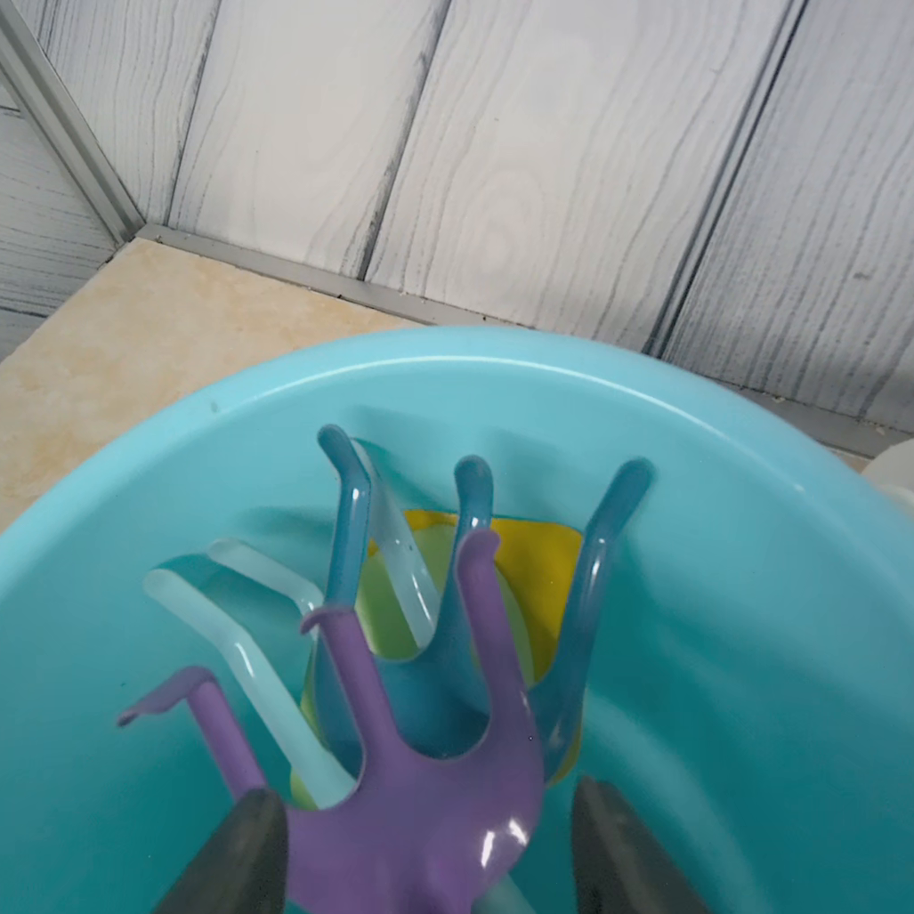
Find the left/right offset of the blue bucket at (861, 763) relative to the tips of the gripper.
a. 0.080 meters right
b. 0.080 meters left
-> a
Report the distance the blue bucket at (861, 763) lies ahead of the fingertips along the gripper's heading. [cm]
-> 1.4 centimeters
